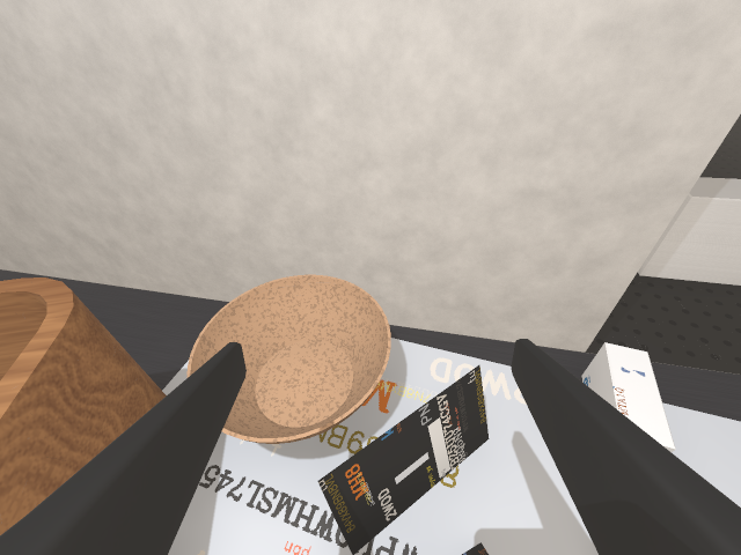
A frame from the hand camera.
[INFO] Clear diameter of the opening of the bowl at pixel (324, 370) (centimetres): 11
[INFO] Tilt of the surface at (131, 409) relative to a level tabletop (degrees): 90
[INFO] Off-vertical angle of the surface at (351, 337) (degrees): 34
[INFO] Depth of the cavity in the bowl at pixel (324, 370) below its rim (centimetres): 4
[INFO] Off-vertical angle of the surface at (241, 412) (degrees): 34
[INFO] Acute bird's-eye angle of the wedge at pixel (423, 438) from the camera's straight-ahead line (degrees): 58
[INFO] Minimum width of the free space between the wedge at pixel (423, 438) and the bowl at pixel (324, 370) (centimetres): 2
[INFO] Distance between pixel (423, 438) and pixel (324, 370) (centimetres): 9
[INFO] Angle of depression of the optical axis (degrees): 42
